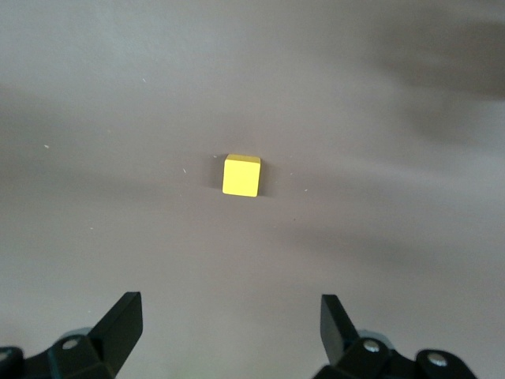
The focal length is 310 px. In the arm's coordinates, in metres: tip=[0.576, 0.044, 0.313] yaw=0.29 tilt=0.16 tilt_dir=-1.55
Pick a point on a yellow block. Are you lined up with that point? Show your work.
Yellow block: pixel (241, 181)
Going straight down, the gripper lands at: (252, 181)
Error right in the image ≈ -0.016 m
Error up in the image ≈ 0.001 m
Image right, in the arm's axes = (cos(yaw), sin(yaw)) = (cos(0.29), sin(0.29)) = (0.958, 0.286)
Image up, in the arm's axes = (-sin(yaw), cos(yaw)) = (-0.286, 0.958)
Move = error right × image right + error up × image up = -0.016 × (0.958, 0.286) + 0.001 × (-0.286, 0.958) = (-0.016, -0.004) m
Goal = tip + move = (0.576, 0.044) + (-0.016, -0.004) = (0.560, 0.040) m
Length of the move = √((-0.016)² + (-0.004)²) = 0.016 m
Lined up (within 0.02 m)? 0.016 < 0.02, so yes
